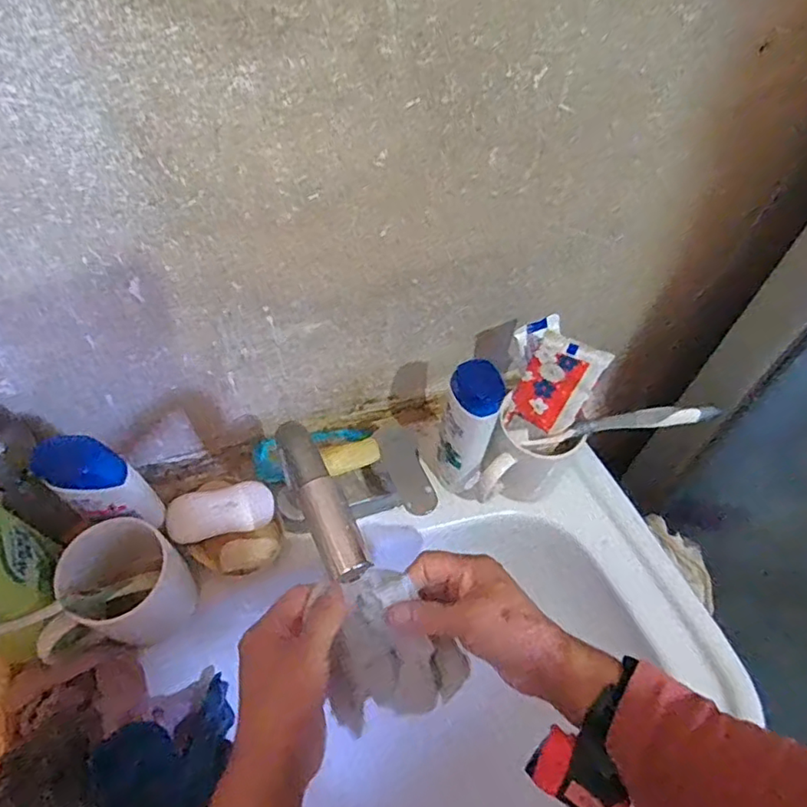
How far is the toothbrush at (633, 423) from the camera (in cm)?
50.9
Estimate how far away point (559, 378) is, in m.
0.52
